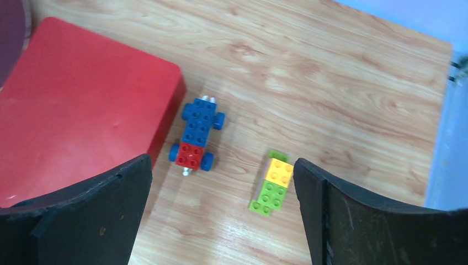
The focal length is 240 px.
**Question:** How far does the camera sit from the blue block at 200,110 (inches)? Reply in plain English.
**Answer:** The depth is 12.9 in.

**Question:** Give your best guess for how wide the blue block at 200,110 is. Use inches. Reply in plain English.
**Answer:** 1.4 in, roughly.

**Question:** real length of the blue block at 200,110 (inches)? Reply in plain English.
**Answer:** Best guess, 2.5 in.

